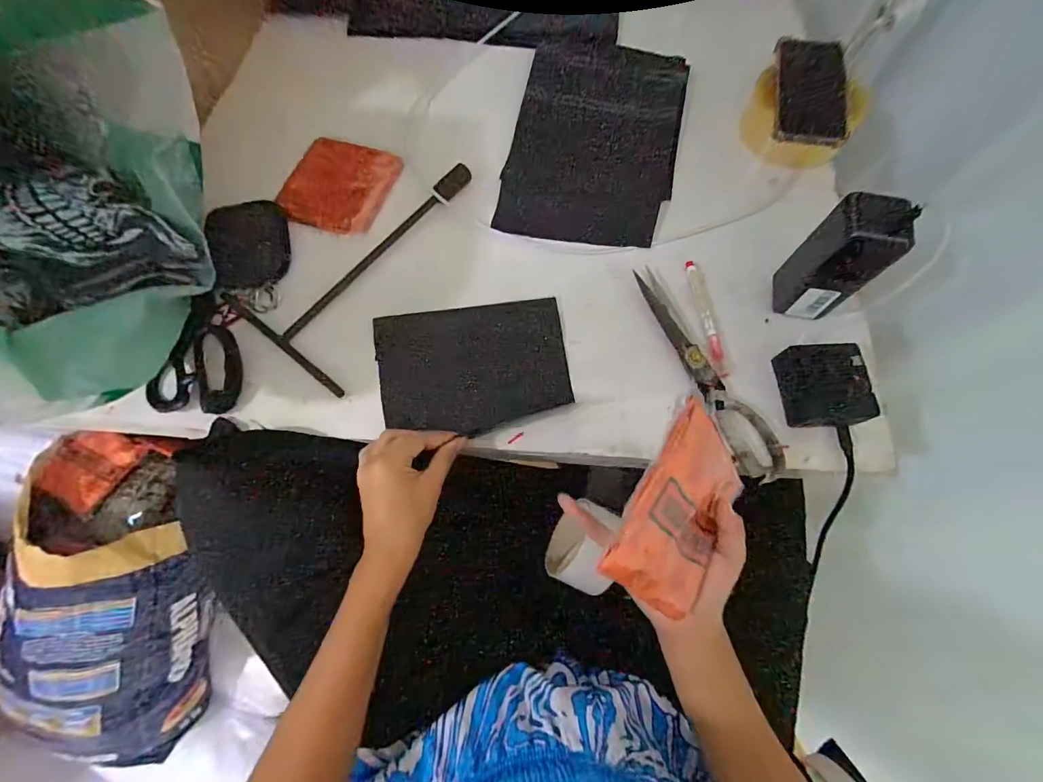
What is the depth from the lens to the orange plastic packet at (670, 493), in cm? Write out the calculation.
Opposite edges: (715, 422), (635, 599)
Real size parallel to the image plane ~ 12.8 cm
Apparent size = sqrt((715 - 635)**2 + (599 - 422)**2) = 194 px
Focal length ~ 440 px
Depth = focal length * real size / apparent size = 440 * 12.8 / 194 = 29.0 cm
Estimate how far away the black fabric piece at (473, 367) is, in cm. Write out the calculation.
Opposite edges: (379, 385), (568, 363)
Real size parallel to the image plane ~ 19.8 cm
Apparent size = sqrt((568 - 379)**2 + (385 - 363)**2) = 190 px
Depth = focal length * real size / apparent size = 440 * 19.8 / 190 = 45.9 cm
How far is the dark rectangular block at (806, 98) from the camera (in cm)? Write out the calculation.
Opposite edges: (811, 40), (811, 144)
Real size parallel to the image plane ~ 12.2 cm
Apparent size = 144 - 40 = 104 px
Depth = focal length * real size / apparent size = 440 * 12.2 / 104 = 51.6 cm
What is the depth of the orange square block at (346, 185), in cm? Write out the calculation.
Opposite edges: (363, 145), (316, 228)
Real size parallel to the image plane ~ 11.5 cm
Apparent size = sqrt((363 - 316)**2 + (228 - 145)**2) = 95 px
Depth = focal length * real size / apparent size = 440 * 11.5 / 95 = 53.3 cm
